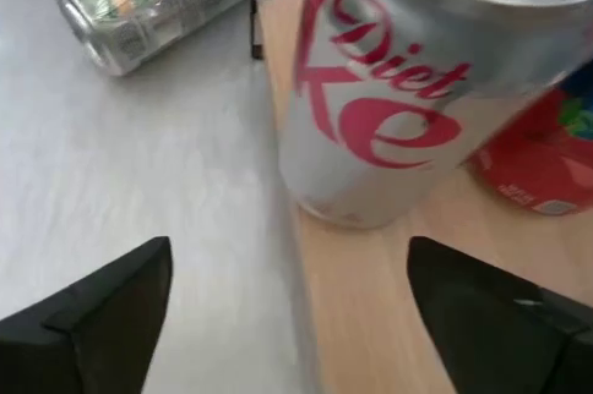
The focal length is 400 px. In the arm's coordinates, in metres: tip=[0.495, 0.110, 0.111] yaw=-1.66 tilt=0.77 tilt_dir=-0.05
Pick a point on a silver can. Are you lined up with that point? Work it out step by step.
Silver can: at (404, 108)
Where the gripper would land, going straight down: (283, 311)
Error right in the image ≈ 0.026 m
Error up in the image ≈ 0.028 m
Image right, in the arm's axes = (cos(yaw), sin(yaw)) = (cos(-1.66), sin(-1.66)) = (-0.089, -0.996)
Image up, in the arm's axes = (-sin(yaw), cos(yaw)) = (0.996, -0.089)
Move = error right × image right + error up × image up = 0.026 × (-0.089, -0.996) + 0.028 × (0.996, -0.089) = (0.026, -0.028) m
Target = tip + move = (0.495, 0.110) + (0.026, -0.028) = (0.521, 0.082) m
Distance to move = √(0.026² + (-0.028)²) = 0.038 m
Lined up (within 0.02 m)? 0.038 ≥ 0.02, so no
